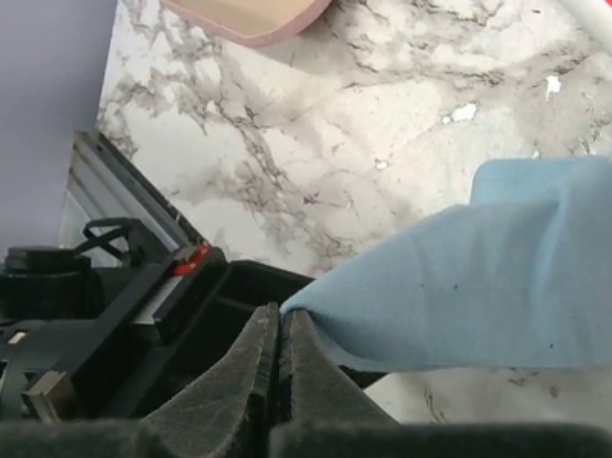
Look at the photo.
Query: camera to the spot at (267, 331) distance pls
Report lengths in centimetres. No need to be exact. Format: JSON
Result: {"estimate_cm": 12}
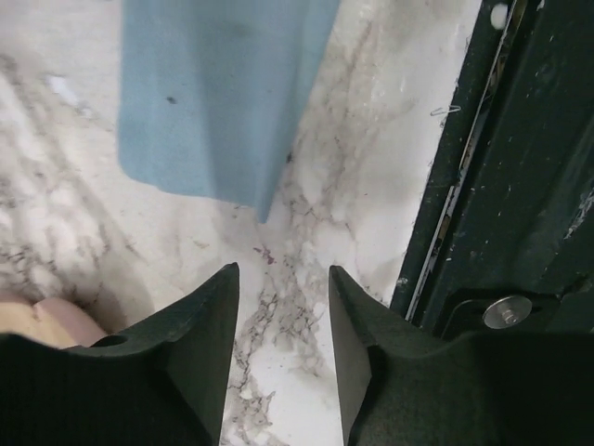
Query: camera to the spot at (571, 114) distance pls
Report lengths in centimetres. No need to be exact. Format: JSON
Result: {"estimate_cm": 16}
